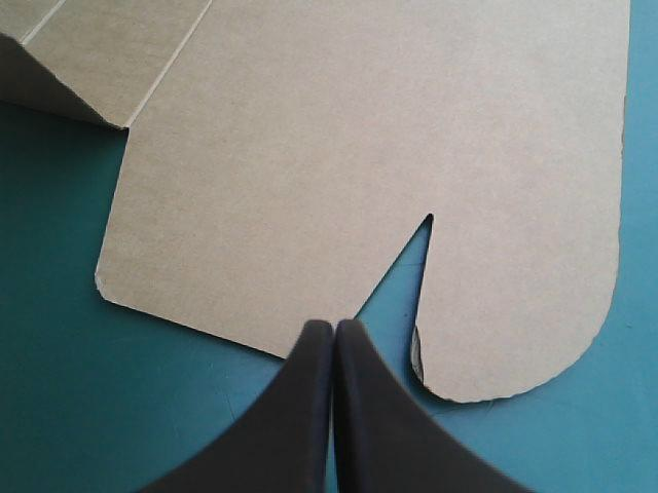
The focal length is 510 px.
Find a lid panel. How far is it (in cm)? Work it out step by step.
Position in the image: (360, 135)
Edges: (119, 180), (618, 204)
Apparent span = √((618 − 119)² + (204 − 180)²) = 500 px
Real span ≈ 27.7 cm
Depth = focal length × real span ÷ apparent span = 510 × 27.7 ÷ 500 = 28.3 cm
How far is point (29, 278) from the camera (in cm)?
25.0
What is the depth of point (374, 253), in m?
0.264
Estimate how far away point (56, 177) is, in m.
0.276
